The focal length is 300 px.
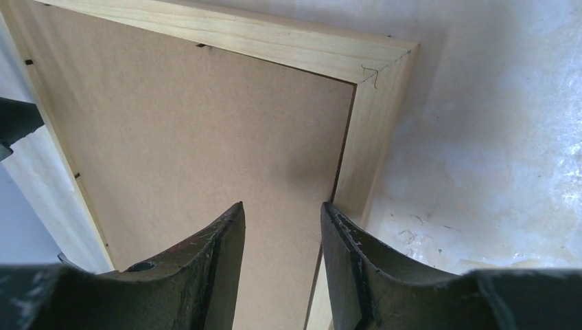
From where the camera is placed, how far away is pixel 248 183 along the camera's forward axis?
7.13 inches

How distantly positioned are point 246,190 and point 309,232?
0.05 m

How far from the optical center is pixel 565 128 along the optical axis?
0.10m

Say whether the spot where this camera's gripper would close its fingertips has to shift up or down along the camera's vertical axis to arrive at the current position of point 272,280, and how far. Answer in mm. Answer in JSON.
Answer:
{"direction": "down", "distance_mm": 63}

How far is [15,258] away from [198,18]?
0.84 meters

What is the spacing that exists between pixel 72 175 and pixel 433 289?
0.40 meters

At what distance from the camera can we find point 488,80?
10.0cm

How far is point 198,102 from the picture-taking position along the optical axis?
171mm

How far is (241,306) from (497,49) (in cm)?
26.2

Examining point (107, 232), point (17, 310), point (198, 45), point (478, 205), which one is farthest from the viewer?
point (107, 232)

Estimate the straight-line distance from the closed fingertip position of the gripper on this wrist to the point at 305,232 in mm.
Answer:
32

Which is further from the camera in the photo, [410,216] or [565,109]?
[410,216]

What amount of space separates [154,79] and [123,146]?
0.299 ft

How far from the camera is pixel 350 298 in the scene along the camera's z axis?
0.274 ft

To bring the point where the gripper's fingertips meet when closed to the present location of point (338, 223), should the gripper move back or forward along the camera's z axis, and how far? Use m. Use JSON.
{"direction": "back", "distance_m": 0.036}

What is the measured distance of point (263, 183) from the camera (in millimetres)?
173

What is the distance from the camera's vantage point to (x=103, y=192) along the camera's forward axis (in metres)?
0.32

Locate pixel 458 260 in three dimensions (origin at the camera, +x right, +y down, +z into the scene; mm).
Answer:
(79, 44, 139)

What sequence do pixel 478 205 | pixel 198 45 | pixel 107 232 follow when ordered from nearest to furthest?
pixel 478 205
pixel 198 45
pixel 107 232

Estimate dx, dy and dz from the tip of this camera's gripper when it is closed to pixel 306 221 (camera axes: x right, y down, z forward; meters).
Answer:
(0.013, 0.010, 0.020)

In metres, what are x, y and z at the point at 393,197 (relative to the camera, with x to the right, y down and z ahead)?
(0.049, 0.015, 0.142)

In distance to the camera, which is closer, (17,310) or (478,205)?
(17,310)

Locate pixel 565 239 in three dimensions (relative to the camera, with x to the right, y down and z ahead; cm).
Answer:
(10.3, 2.7, 11.0)

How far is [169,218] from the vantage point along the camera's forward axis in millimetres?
264

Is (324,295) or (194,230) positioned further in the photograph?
(194,230)

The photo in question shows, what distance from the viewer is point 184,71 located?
16.5cm

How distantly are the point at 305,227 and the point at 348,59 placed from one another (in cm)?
9.8
